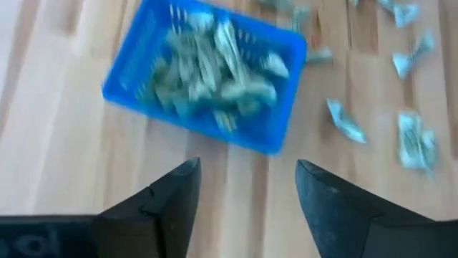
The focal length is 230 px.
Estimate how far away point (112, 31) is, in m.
0.253
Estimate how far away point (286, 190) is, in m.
0.240
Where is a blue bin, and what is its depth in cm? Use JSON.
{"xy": [161, 15], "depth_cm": 22.0}
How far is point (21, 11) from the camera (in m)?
0.247
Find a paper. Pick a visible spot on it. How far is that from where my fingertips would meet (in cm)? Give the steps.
Where the fingertips would meet: at (252, 171), depth ≈ 11.0 cm
Paper: at (346, 125), depth ≈ 24.9 cm
Forward = object depth - fingertip depth = 24.9 - 11.0 = 13.9 cm
Right of the fingertips ≈ 11.4 cm
Down from the fingertips ≈ -2.6 cm
Distance = √(forward² + right² + down²) = √(13.9² + 11.4² + (-2.6)²) = 18.2 cm
